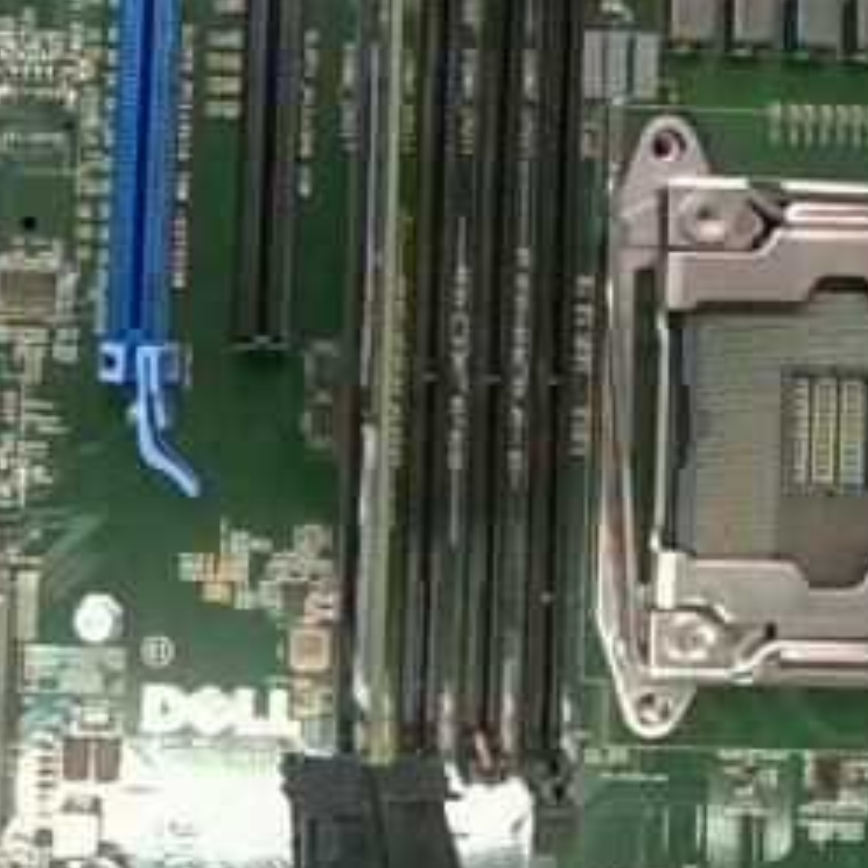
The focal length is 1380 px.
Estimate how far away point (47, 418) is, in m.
0.23
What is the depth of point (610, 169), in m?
0.23
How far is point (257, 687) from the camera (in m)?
0.23
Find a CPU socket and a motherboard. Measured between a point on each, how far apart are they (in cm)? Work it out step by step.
CPU socket: at (838, 498), depth ≈ 23.0 cm
Motherboard: at (502, 159), depth ≈ 23.3 cm
Difference across the image ≈ 8.0 cm
Depth difference = 23.3 - 23.0 = 0.3 cm
Total distance = sqrt(difference across the image^2 + depth difference^2) = sqrt(8.0^2 + 0.3^2) = 8.0 cm
